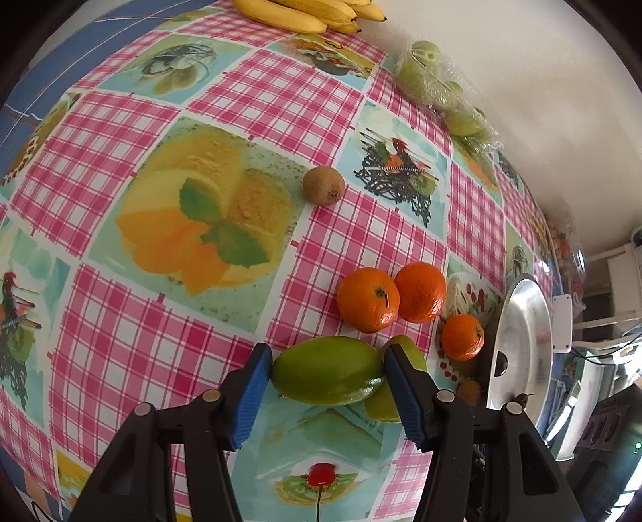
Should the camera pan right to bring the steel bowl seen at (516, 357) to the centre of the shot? Yes
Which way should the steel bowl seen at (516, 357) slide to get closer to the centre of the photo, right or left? Left
